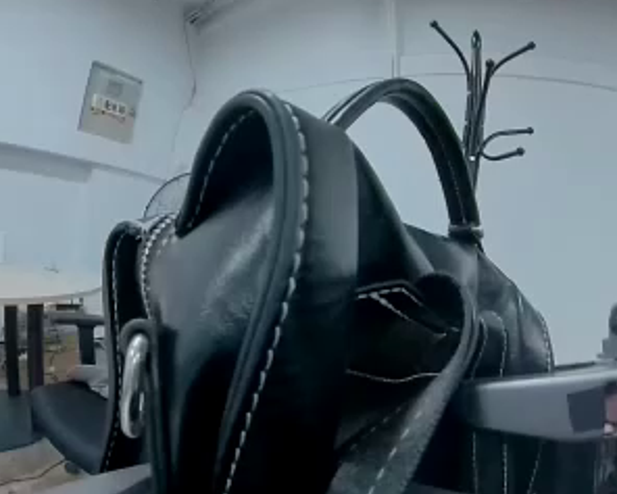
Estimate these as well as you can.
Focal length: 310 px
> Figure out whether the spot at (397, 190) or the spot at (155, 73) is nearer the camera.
The spot at (397, 190)
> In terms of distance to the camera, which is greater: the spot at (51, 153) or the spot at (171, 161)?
The spot at (171, 161)
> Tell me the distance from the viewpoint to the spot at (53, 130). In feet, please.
5.3 ft
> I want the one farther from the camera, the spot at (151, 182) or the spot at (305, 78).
The spot at (151, 182)
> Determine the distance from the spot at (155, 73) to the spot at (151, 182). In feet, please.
2.9 ft
